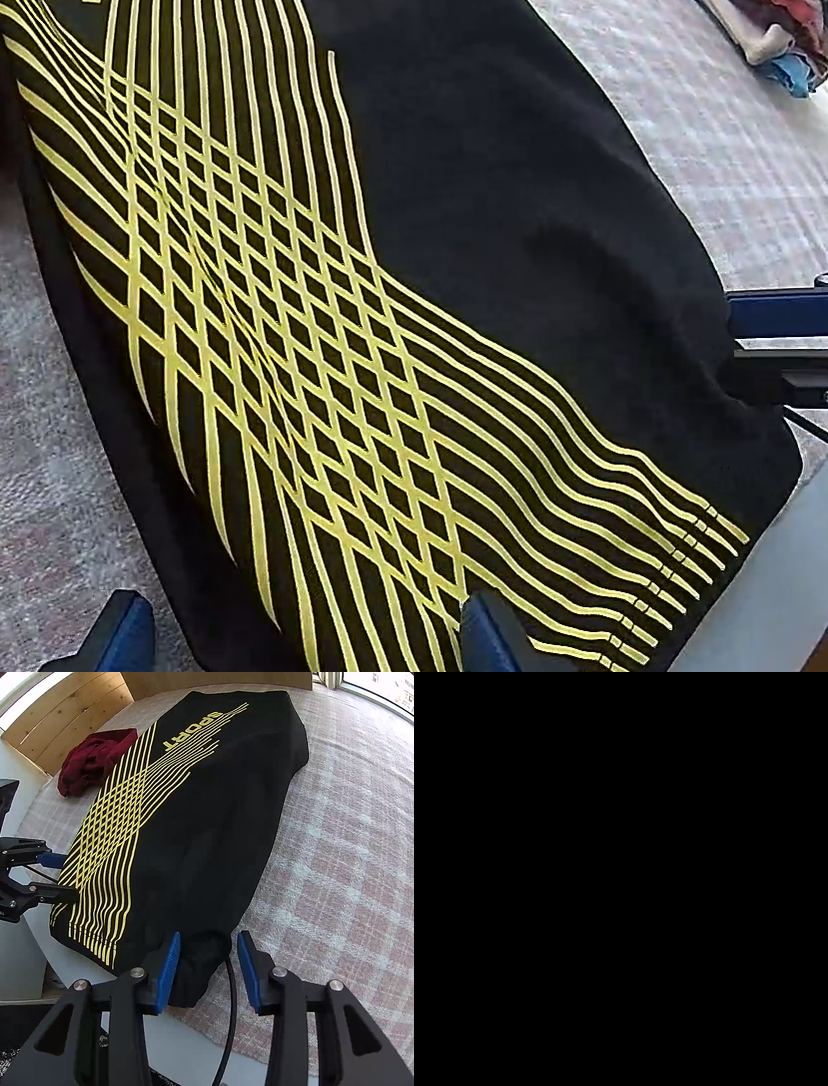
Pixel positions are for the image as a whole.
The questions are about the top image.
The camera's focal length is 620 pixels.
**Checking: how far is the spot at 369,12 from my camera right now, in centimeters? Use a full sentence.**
The distance from the camera to the spot at 369,12 is 19.4 cm.

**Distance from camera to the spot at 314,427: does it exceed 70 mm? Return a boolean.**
True

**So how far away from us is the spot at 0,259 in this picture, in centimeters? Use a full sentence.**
The depth of the spot at 0,259 is 12.9 cm.

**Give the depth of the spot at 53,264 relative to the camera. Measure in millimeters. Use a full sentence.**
The distance from the camera to the spot at 53,264 is 118 mm.

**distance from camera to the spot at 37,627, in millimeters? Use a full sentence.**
The distance from the camera to the spot at 37,627 is 102 mm.

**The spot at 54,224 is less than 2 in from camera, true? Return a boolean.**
False

